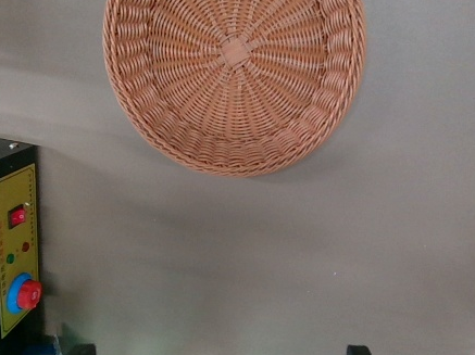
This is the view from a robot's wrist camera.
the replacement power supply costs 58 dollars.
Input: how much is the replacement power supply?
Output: the replacement power supply is 58 dollars.
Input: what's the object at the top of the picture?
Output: a round woven basket
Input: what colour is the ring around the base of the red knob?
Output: the ring around the base of the knob is blue.
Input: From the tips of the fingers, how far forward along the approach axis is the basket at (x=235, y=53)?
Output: The basket at (x=235, y=53) is 385 mm ahead.
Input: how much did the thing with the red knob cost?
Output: can't tell from the photo
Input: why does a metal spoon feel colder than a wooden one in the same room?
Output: metal conducts heat away from your hand faster than wood does.
